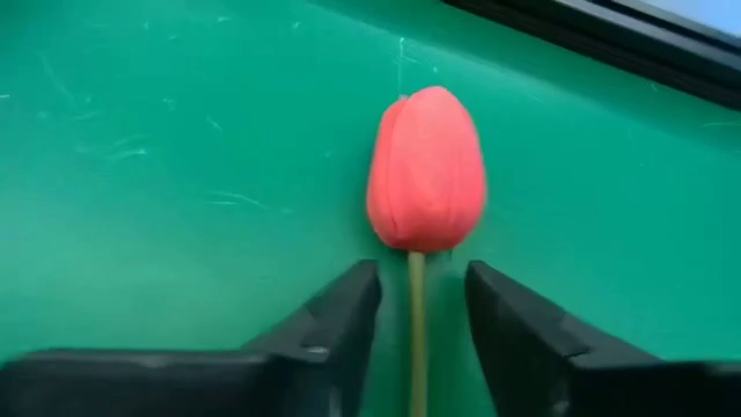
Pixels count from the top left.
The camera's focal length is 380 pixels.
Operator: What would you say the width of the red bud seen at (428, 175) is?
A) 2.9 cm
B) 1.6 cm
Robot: A)
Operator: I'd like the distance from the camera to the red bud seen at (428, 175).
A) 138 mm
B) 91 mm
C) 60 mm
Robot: B)
